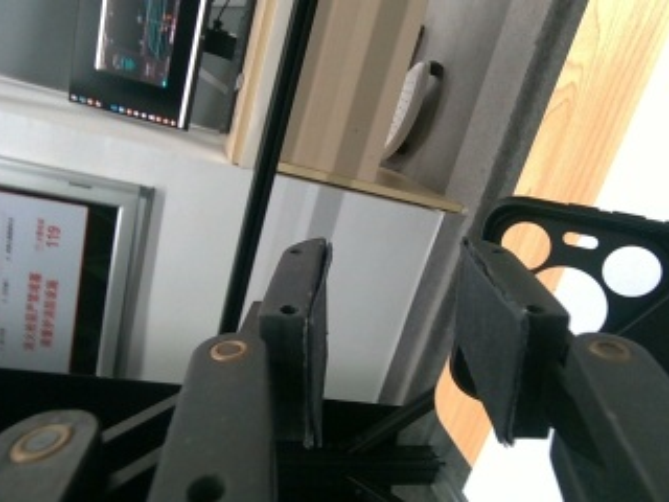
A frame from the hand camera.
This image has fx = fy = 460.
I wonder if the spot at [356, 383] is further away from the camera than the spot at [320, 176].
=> yep
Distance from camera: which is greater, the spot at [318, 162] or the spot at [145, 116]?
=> the spot at [145, 116]
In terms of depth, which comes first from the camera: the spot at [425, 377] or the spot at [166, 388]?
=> the spot at [166, 388]
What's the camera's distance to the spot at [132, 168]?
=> 3.8 feet
